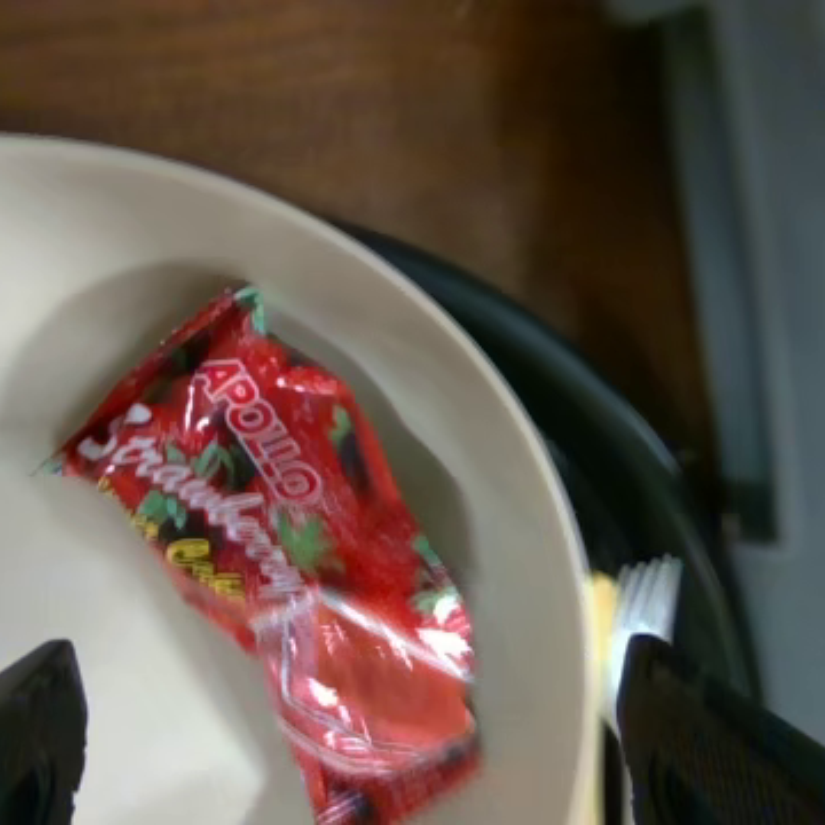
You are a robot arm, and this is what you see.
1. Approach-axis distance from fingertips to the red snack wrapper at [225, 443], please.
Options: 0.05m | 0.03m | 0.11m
0.05m
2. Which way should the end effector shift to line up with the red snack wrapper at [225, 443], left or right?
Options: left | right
left
